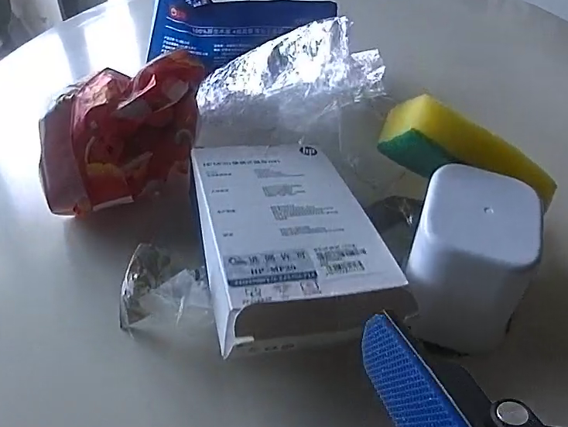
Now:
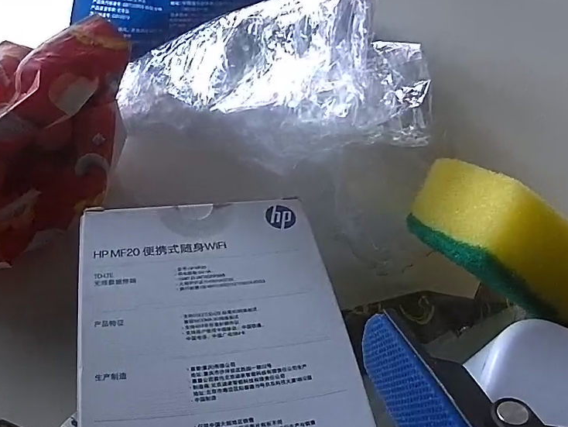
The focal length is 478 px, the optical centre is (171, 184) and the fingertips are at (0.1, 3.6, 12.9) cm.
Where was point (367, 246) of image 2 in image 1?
[363, 171]
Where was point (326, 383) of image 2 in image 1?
[347, 214]
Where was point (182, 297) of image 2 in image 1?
[259, 180]
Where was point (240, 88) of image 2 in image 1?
[278, 81]
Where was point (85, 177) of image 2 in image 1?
[180, 145]
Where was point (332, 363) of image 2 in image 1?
[349, 208]
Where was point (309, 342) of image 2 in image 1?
[335, 200]
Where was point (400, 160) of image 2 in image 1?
[374, 118]
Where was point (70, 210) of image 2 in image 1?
[169, 167]
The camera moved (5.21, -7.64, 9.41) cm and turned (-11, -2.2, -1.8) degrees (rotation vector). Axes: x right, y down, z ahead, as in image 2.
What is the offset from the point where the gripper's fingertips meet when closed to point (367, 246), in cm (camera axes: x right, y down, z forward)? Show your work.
In image 1: (363, 171)
Lens distortion: large, but it mostly cancels out here
Without the rotation = (363, 171) rotated by (11, 2.2, 1.8) degrees = (391, 83)
Disparity in y = 83 - 246 = -163 px
Pixels from centre = 83 - 184 = -101 px
Depth = (focal length × move down - pixels from centre × move ahead) / disparity = (478 × (-7.64) - (-101) × 9.41) / (-163) = (-3651.92 - (-950.41)) / (-163) = -2701.51 / (-163) = 16.6 cm
Right of the camera ≈ 7.3 cm
Down from the camera ≈ 2.3 cm
Offset = (right, down, depth) - fingertips = (7.3, 2.3, 16.6) - (0.1, 3.6, 12.9) = (7.2, -1.3, 3.7) cm
Between the fingers? no
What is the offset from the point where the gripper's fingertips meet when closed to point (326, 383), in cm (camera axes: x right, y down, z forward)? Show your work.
In image 1: (347, 214)
Lens distortion: large, but it mostly cancels out here
Without the rotation = (347, 214) rotated by (11, 2.2, 1.8) degrees = (370, 128)
Disparity in y = 128 - 383 = -255 px
Pixels from centre = 128 - 184 = -56 px
Depth = (focal length × move down - pixels from centre × move ahead) / disparity = (478 × (-7.64) - (-56) × 9.41) / (-255) = (-3651.92 - (-526.96)) / (-255) = -3124.96 / (-255) = 12.3 cm
Right of the camera ≈ 4.4 cm
Down from the camera ≈ 5.6 cm
Offset = (right, down, depth) - fingertips = (4.4, 5.6, 12.3) - (0.1, 3.6, 12.9) = (4.3, 2.0, -0.6) cm
Between the fingers? maybe
